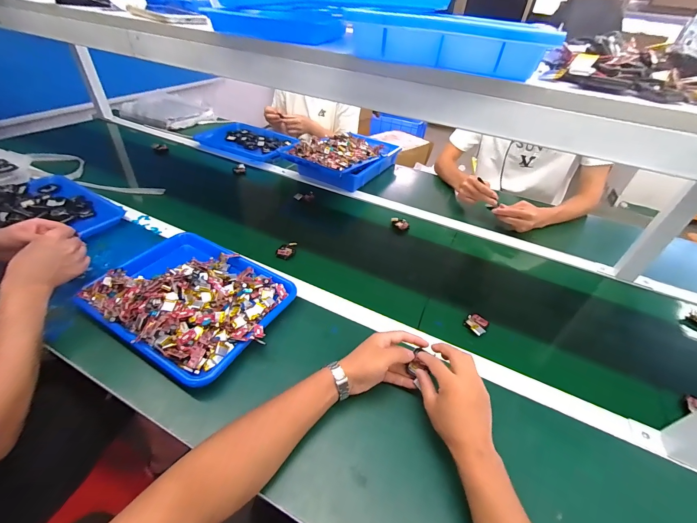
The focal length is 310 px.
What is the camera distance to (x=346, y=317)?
60.4 centimetres

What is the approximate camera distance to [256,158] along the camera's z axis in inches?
41.39

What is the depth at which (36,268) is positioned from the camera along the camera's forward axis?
48.1 cm

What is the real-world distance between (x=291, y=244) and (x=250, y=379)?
0.323 m

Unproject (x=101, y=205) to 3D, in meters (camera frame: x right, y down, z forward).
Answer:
(-0.602, -0.137, 0.757)

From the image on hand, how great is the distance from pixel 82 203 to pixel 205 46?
1.928ft

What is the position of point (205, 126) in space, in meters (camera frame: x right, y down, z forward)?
(-0.574, -0.541, 1.247)

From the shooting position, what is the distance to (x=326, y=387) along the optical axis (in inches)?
16.60

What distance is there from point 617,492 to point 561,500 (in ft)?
0.255

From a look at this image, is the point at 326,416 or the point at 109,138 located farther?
the point at 109,138

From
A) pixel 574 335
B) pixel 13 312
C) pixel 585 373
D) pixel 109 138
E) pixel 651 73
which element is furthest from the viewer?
pixel 109 138

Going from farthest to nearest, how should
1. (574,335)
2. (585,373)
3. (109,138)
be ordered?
(109,138)
(574,335)
(585,373)

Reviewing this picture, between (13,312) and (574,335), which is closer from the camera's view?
(13,312)

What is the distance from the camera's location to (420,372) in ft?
1.503

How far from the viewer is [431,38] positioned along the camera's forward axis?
322 millimetres

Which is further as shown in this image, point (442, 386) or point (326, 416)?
point (326, 416)

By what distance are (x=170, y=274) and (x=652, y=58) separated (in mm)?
713

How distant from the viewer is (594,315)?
2.720 ft

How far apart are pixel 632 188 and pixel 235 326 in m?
2.711

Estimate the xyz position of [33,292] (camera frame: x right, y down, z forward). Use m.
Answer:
(-0.488, 0.047, 0.483)

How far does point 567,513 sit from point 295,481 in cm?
33.9

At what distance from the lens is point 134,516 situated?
0.982 ft

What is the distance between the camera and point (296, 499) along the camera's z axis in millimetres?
377
